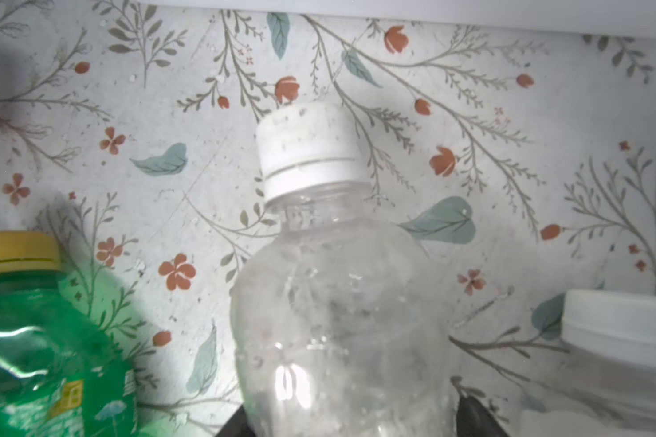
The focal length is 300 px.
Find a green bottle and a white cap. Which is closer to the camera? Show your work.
Green bottle: at (45, 378), depth ≈ 11.4 cm
White cap: at (308, 146), depth ≈ 8.1 cm
Depths: 8.1 < 11.4
Answer: white cap
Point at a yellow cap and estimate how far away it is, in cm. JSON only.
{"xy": [12, 251], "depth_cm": 12.0}
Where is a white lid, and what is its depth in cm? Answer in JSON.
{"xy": [645, 330], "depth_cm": 8.4}
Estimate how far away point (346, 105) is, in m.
0.134
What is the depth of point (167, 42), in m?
0.142
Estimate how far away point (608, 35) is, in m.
0.125
